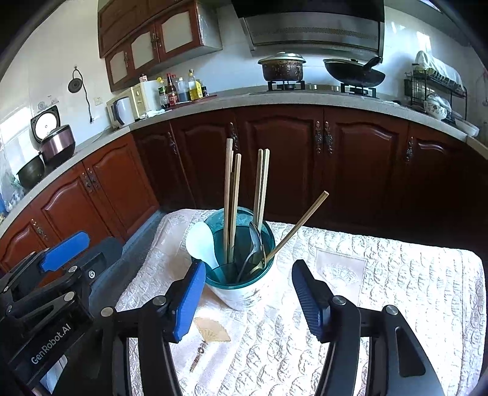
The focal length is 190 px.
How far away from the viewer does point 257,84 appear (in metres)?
1.083

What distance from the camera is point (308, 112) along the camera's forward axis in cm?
65.7

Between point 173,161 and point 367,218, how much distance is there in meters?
1.175

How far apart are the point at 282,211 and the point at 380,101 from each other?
0.773m

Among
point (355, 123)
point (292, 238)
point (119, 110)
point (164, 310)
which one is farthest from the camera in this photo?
point (119, 110)

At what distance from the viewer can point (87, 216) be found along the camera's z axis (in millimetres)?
826

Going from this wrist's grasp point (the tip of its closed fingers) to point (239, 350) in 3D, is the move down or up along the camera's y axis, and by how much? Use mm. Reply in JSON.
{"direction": "down", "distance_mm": 173}

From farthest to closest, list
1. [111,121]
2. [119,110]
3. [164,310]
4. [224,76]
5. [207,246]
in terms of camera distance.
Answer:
[111,121]
[224,76]
[119,110]
[207,246]
[164,310]

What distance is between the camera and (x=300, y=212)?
100.6cm

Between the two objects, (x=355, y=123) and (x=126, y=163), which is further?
(x=126, y=163)

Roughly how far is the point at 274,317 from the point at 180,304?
251mm

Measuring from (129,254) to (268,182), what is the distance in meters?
1.078

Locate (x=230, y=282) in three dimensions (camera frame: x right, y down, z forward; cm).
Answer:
(-2.6, 10.5, 28.7)

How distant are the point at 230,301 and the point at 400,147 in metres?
0.869

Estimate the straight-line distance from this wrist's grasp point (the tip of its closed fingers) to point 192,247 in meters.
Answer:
0.144

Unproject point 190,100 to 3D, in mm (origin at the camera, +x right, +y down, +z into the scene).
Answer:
(-381, -800, 1078)

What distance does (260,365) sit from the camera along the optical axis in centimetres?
21.7

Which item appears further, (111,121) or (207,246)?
(111,121)

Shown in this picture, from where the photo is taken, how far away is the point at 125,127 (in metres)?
0.960

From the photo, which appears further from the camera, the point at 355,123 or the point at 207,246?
the point at 355,123

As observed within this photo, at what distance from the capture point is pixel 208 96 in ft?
3.588

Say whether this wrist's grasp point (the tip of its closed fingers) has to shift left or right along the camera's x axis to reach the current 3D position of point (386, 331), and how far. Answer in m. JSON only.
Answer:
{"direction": "right", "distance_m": 0.058}

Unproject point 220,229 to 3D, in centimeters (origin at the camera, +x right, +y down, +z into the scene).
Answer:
(-4.0, 2.0, 30.0)

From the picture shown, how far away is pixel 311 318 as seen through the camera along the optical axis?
0.260 feet

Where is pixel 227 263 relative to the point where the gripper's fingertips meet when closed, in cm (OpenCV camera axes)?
(-3.1, 4.0, 17.1)

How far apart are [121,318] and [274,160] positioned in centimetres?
87.9

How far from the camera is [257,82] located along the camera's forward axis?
107.0 centimetres
